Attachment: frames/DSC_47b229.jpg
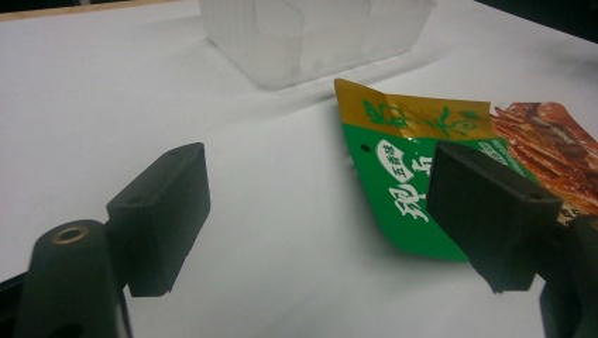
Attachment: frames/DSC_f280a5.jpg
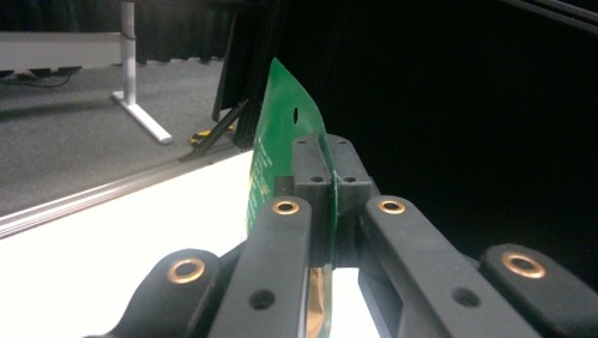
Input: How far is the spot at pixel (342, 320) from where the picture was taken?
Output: 349 mm.
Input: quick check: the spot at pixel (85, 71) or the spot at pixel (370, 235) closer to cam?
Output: The spot at pixel (370, 235).
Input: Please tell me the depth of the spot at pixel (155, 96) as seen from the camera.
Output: 1843 mm.
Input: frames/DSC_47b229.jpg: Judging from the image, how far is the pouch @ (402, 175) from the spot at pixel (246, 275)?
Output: 117 mm.
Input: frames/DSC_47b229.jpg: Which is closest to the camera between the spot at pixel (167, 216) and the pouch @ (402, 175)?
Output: The spot at pixel (167, 216).
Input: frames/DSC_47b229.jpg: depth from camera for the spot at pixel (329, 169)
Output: 212 mm.
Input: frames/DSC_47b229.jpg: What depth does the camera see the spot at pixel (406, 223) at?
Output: 168 mm.
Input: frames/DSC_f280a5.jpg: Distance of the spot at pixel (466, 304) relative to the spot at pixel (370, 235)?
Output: 26 mm.
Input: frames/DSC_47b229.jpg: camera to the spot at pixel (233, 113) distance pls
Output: 242 mm.
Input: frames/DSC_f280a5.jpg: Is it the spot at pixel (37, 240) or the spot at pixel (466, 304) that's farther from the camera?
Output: The spot at pixel (37, 240).
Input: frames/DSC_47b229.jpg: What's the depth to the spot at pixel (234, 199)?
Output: 184 mm.
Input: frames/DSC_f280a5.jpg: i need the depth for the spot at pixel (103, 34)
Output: 1411 mm.
